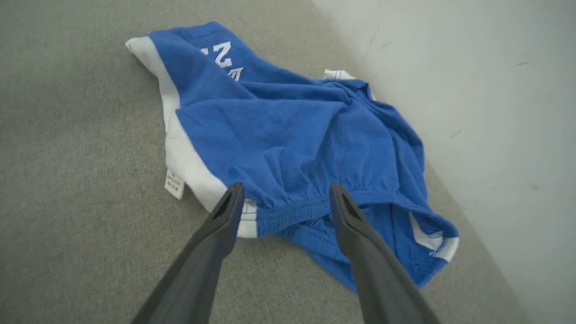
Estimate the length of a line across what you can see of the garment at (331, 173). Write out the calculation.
True size ~ 30.2 cm
Opposite edges: (160, 91), (457, 233)
Size in the image = sqrt((457 - 160)**2 + (233 - 91)**2) = 329 px
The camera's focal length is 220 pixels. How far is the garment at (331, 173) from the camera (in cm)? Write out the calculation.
Depth = focal length * true size / size in the image = 220 * 30.2 / 329 = 20.2 cm
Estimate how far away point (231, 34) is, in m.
0.261
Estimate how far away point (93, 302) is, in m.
0.143
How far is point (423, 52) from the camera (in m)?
0.381
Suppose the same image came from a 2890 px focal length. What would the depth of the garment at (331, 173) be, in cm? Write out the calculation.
Depth = focal length * true size / size in the image = 2890 * 30.2 / 329 = 265.3 cm
